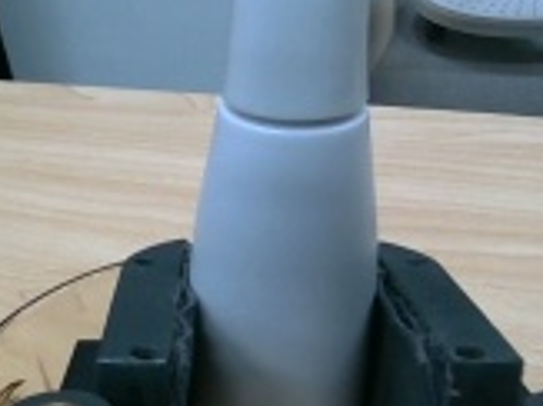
What's the camera depth reading for the white electric toothbrush at (288, 307)?
Options: 8.5 centimeters | 15.9 centimeters | 29.7 centimeters | 4.5 centimeters
8.5 centimeters
Work out which of the spot at pixel (271, 221) and the spot at pixel (408, 48) is closer to the camera.
Options: the spot at pixel (271, 221) | the spot at pixel (408, 48)
the spot at pixel (271, 221)
Which is more close to camera, the spot at pixel (254, 194) or the spot at pixel (538, 151)?
Options: the spot at pixel (254, 194) | the spot at pixel (538, 151)
the spot at pixel (254, 194)
